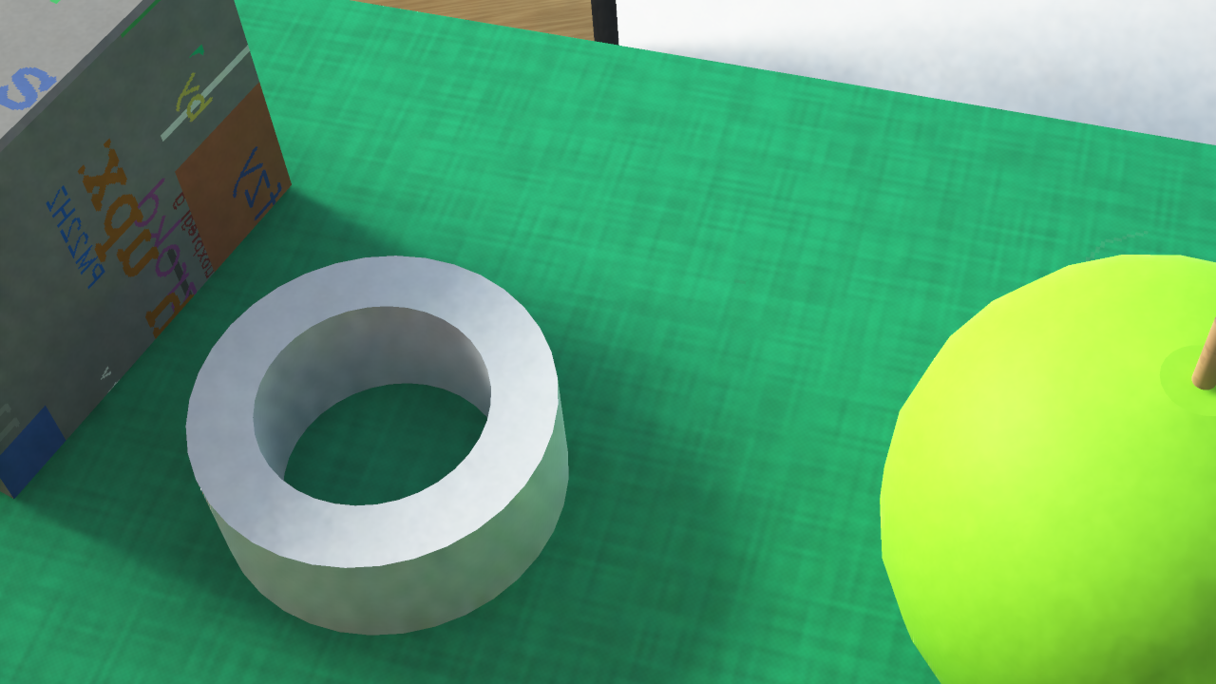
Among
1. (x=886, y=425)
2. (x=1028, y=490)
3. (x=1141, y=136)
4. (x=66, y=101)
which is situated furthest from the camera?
(x=1141, y=136)

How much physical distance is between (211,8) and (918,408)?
0.12 metres

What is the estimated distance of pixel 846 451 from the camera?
240 mm

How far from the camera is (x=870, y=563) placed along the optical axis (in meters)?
0.23

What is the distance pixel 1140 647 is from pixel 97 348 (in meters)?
0.15

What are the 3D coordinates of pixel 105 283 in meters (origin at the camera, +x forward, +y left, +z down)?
(0.242, 0.072, -0.008)

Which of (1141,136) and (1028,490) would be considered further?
(1141,136)

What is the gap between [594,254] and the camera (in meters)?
0.26

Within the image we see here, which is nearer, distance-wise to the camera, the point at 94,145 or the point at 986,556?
the point at 986,556

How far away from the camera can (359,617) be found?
22.3 cm

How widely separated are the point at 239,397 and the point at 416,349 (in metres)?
0.03

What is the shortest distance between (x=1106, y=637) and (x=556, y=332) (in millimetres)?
106

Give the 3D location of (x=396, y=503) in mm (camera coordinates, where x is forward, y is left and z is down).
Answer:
(217, 27, 21)

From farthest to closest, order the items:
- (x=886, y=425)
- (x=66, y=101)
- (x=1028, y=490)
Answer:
(x=886, y=425)
(x=66, y=101)
(x=1028, y=490)

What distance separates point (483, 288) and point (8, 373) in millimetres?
65

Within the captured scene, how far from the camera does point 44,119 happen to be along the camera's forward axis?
0.22 meters

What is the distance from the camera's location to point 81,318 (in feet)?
0.79

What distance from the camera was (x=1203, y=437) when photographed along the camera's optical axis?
173 millimetres

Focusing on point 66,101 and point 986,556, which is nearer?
point 986,556

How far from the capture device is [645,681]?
0.22 metres

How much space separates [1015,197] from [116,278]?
137 millimetres

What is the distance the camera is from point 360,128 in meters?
0.28

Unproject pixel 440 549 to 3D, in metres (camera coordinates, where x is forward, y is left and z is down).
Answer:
(0.213, 0.021, 0.026)
